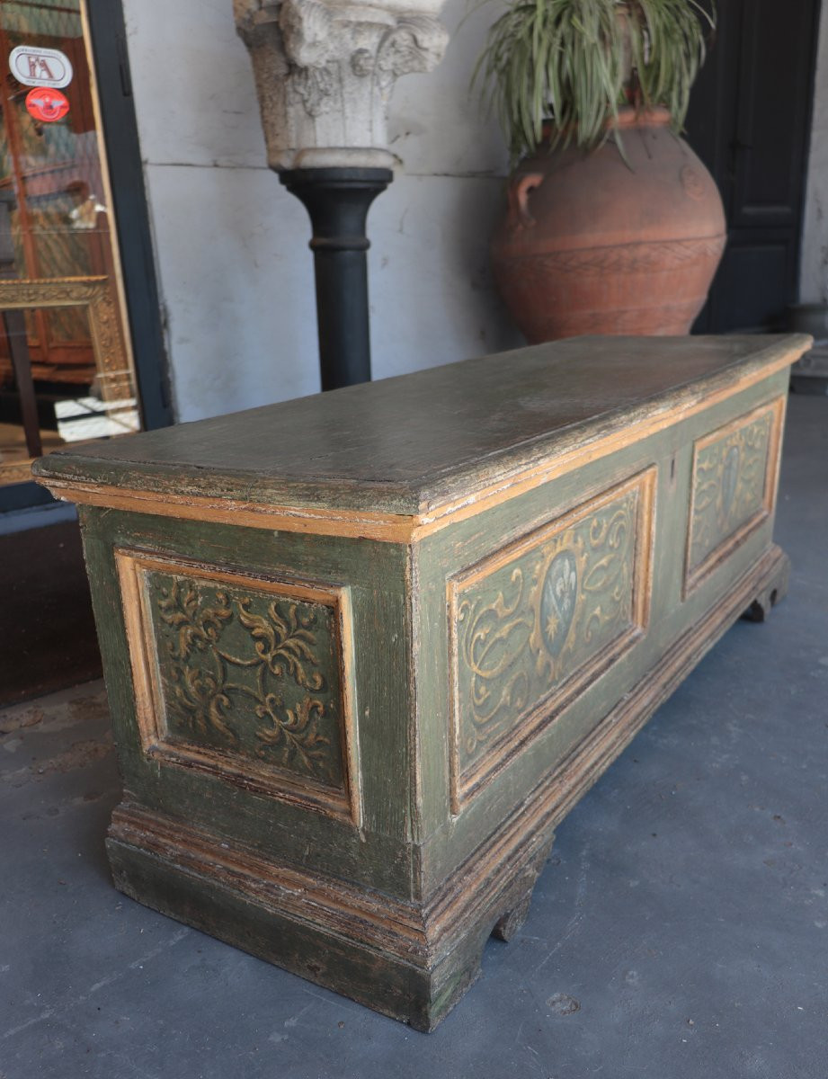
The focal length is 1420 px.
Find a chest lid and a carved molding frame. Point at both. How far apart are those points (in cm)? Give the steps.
Chest lid: pixel (426, 426), depth ~ 208.9 cm
Carved molding frame: pixel (583, 673), depth ~ 231.1 cm
Offset across the image ~ 46.0 cm
Depth offset = 231.1 - 208.9 = 22.2 cm
Total distance = sqrt(offset across the image**2 + depth offset**2) = sqrt(46.0**2 + 22.2**2) = 51.1 cm
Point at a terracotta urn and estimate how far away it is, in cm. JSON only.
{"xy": [610, 236], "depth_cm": 421.8}
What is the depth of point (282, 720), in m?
1.98
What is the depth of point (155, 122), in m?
3.85
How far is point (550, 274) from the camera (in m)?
4.35
